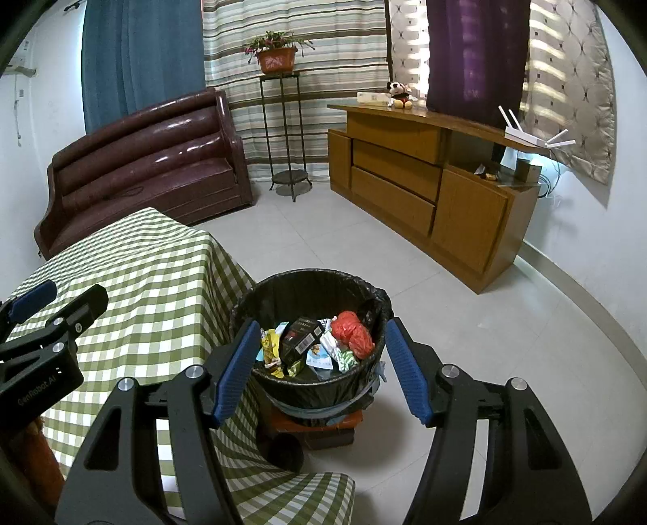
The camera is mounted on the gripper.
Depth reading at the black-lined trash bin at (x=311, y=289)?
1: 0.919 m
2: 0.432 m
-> 2
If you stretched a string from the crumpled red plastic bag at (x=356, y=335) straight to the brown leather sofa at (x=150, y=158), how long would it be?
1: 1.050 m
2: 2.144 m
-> 2
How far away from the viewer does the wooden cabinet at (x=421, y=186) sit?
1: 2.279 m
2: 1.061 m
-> 2
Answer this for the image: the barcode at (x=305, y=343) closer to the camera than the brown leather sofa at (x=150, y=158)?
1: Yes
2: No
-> 1
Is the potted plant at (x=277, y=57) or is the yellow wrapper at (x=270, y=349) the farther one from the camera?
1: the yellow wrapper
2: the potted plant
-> 2
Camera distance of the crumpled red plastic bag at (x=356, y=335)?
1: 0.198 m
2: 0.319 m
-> 2
